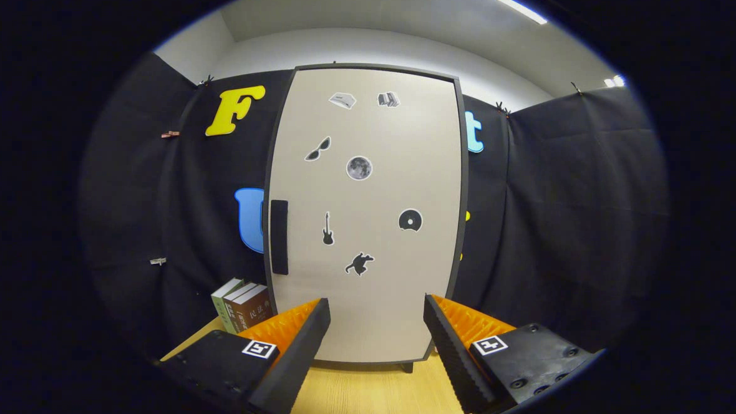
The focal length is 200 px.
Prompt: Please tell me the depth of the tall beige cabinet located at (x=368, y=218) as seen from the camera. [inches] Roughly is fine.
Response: 14in

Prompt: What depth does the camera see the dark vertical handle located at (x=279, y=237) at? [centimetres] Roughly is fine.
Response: 35cm

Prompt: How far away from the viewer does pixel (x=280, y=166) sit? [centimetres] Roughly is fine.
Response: 35cm

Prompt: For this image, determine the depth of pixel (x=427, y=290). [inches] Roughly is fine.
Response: 14in

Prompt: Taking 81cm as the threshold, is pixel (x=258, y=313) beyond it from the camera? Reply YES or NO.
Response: NO

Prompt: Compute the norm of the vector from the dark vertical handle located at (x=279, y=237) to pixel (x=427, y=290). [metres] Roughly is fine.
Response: 0.31m

